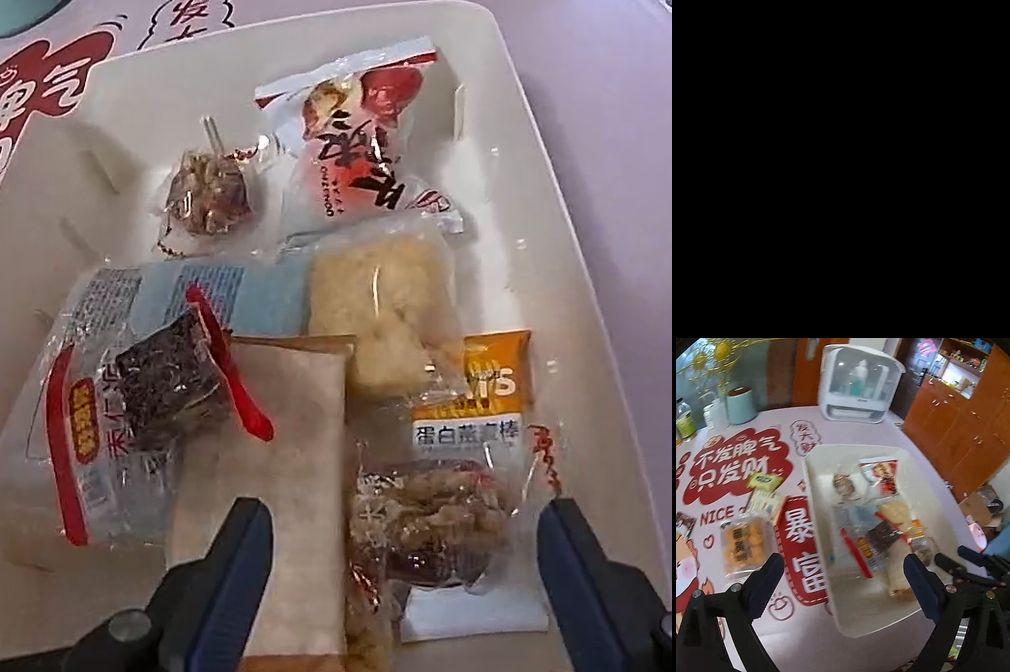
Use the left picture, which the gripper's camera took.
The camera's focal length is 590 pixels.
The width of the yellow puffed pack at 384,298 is 6.1 cm.
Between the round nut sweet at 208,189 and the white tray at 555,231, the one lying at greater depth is the round nut sweet.
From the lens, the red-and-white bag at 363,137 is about 25.0 cm away.
